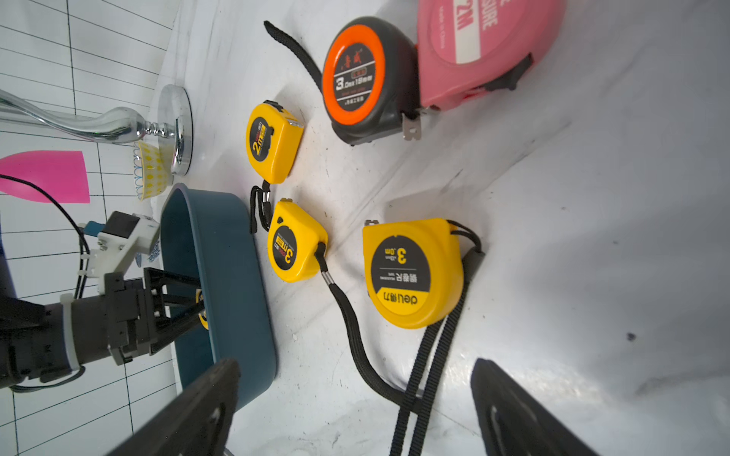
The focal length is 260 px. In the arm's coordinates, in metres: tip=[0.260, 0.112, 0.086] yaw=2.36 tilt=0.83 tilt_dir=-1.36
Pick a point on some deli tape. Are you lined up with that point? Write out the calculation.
Deli tape: at (411, 272)
Spot straight below the gripper: (420, 331)
Offset right in the image ≈ -0.005 m
Offset up in the image ≈ 0.028 m
Image right, in the arm's axes = (cos(yaw), sin(yaw)) = (cos(2.36), sin(2.36)) = (-0.710, 0.704)
Image up, in the arm's axes = (-sin(yaw), cos(yaw)) = (-0.704, -0.710)
Move = offset right · image right + offset up · image up = -0.005 · (-0.710, 0.704) + 0.028 · (-0.704, -0.710) = (-0.016, -0.023) m
Goal = tip + move = (0.260, 0.112) + (-0.016, -0.023) = (0.244, 0.089) m
Length of the move = √((-0.016)² + (-0.023)²) = 0.028 m
Lined up (within 0.02 m)? 0.028 ≥ 0.02, so no
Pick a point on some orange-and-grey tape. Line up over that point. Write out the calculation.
Orange-and-grey tape: at (357, 79)
Spot straight below the gripper: (420, 331)
Offset right in the image ≈ -0.031 m
Offset up in the image ≈ 0.122 m
Image right, in the arm's axes = (cos(yaw), sin(yaw)) = (cos(2.36), sin(2.36)) = (-0.710, 0.704)
Image up, in the arm's axes = (-sin(yaw), cos(yaw)) = (-0.704, -0.710)
Move = offset right · image right + offset up · image up = -0.031 · (-0.710, 0.704) + 0.122 · (-0.704, -0.710) = (-0.064, -0.108) m
Goal = tip + move = (0.260, 0.112) + (-0.064, -0.108) = (0.196, 0.004) m
Length of the move = √((-0.064)² + (-0.108)²) = 0.126 m
Lined up to begin with (within 0.02 m)? 0.126 ≥ 0.02, so no
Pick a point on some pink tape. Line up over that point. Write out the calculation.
Pink tape: at (486, 51)
Spot straight below the gripper: (420, 331)
Offset right in the image ≈ 0.028 m
Offset up in the image ≈ 0.118 m
Image right, in the arm's axes = (cos(yaw), sin(yaw)) = (cos(2.36), sin(2.36)) = (-0.710, 0.704)
Image up, in the arm's axes = (-sin(yaw), cos(yaw)) = (-0.704, -0.710)
Move = offset right · image right + offset up · image up = 0.028 · (-0.710, 0.704) + 0.118 · (-0.704, -0.710) = (-0.103, -0.064) m
Goal = tip + move = (0.260, 0.112) + (-0.103, -0.064) = (0.157, 0.048) m
Length of the move = √((-0.103)² + (-0.064)²) = 0.121 m
Lined up to begin with (within 0.02 m)? 0.121 ≥ 0.02, so no
